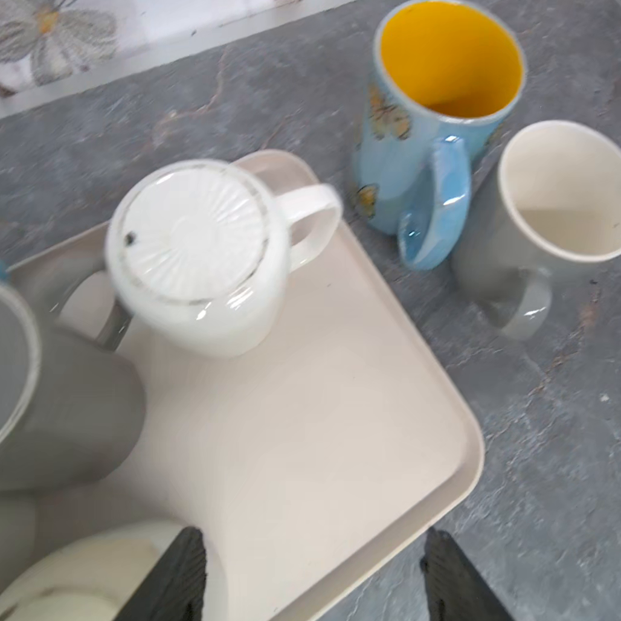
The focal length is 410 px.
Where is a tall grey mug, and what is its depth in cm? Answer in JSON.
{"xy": [572, 181], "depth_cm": 24.5}
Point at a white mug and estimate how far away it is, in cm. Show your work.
Pixel: (202, 252)
Edges: (154, 328), (255, 176)
Apparent size = sqrt((255 - 154)^2 + (328 - 176)^2) = 182 px
True size ≈ 9.0 cm
Depth = focal length * true size / apparent size = 410 * 9.0 / 182 = 20.3 cm
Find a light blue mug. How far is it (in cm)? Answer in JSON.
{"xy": [447, 78], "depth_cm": 25.7}
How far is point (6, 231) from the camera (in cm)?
29.1
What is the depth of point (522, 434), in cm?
27.5
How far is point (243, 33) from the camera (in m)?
0.388
